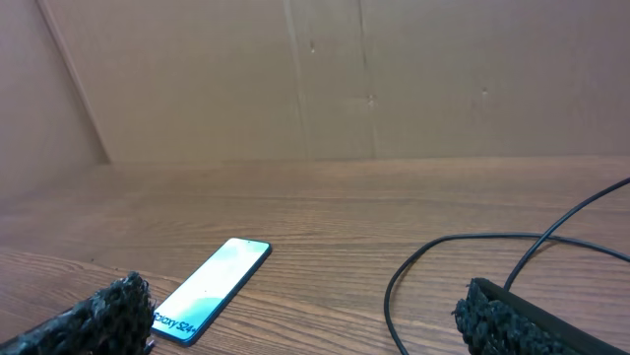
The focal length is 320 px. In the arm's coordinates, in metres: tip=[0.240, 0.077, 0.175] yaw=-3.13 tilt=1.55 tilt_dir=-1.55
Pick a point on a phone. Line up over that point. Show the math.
Phone: pixel (191, 309)
Where the gripper would land: below the image
Offset right in the image ≈ -0.169 m
Offset up in the image ≈ 0.179 m
Image right, in the arm's axes = (cos(yaw), sin(yaw)) = (cos(-3.13), sin(-3.13)) = (-1.000, -0.012)
Image up, in the arm's axes = (-sin(yaw), cos(yaw)) = (0.012, -1.000)
Move = offset right × image right + offset up × image up = -0.169 × (-1.000, -0.012) + 0.179 × (0.012, -1.000) = (0.171, -0.177) m
New position = tip + move = (0.240, 0.077) + (0.171, -0.177) = (0.411, -0.100) m
Distance to move = √(0.171² + (-0.177)²) = 0.246 m
Lined up already (within 0.02 m)? 0.246 ≥ 0.02, so no
